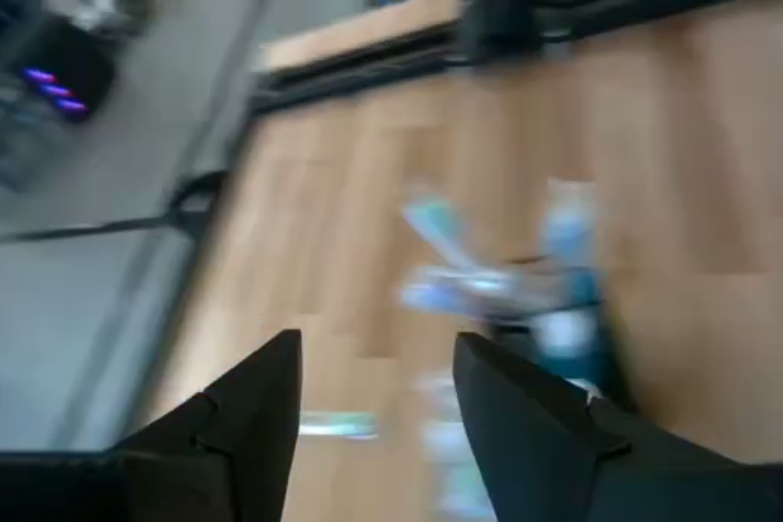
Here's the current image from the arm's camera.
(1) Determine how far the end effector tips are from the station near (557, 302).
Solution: 20.7 centimeters
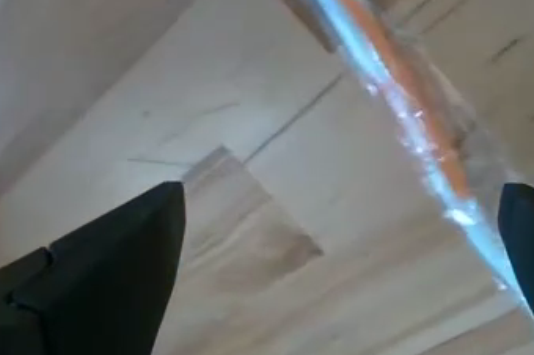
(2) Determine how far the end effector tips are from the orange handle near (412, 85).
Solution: 3.4 centimeters
